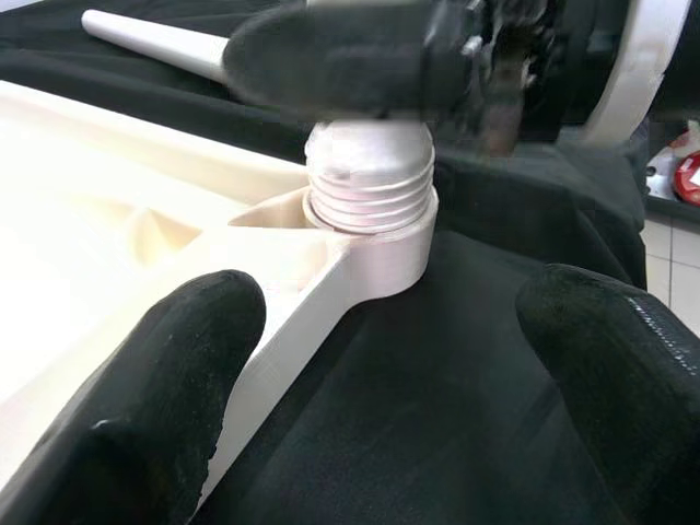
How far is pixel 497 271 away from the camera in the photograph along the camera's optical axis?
19.8cm

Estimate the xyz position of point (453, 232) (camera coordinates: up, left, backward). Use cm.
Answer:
(1.4, -5.0, -22.3)

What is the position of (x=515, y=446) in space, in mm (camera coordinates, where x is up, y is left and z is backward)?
(-57, -49, -134)

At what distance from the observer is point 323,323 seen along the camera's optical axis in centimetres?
16.3

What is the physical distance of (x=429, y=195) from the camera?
17.5 centimetres

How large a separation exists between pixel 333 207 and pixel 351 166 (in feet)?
0.060

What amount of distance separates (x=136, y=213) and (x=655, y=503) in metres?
0.196

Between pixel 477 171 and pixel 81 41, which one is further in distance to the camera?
pixel 81 41

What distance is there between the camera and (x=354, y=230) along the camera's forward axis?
16.6 cm

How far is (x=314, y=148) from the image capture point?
161mm

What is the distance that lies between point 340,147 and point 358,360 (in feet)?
0.249

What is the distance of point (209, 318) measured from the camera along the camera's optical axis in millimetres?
76

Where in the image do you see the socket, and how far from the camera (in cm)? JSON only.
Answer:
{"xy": [376, 236], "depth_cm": 16.6}

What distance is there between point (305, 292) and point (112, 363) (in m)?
0.085

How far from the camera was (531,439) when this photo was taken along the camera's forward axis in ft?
0.446

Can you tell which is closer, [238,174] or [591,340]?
[591,340]

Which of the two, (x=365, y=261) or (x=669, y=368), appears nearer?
(x=669, y=368)

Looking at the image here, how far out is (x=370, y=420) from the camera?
143 millimetres
